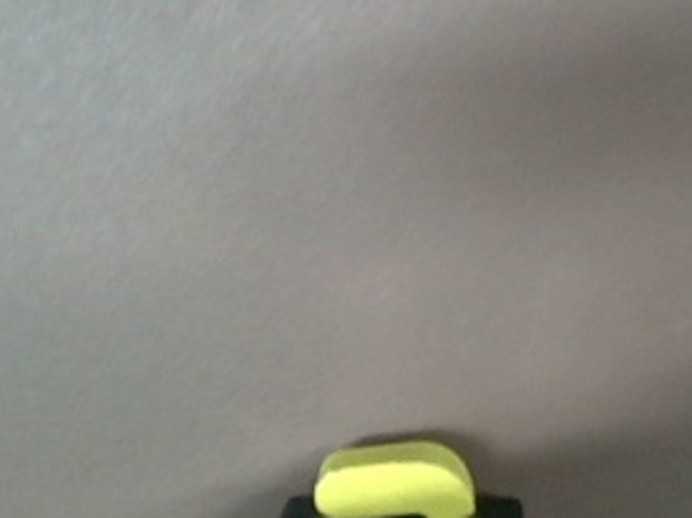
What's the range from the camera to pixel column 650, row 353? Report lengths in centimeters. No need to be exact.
approximately 16 centimeters
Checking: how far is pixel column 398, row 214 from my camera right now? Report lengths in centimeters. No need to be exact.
approximately 16 centimeters
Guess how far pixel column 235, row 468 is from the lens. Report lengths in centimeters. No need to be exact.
approximately 17 centimeters
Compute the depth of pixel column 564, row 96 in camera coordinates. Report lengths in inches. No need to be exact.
approximately 6 inches
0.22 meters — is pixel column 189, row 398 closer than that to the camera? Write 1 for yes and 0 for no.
1
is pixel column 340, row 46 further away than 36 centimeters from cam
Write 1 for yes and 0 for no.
0
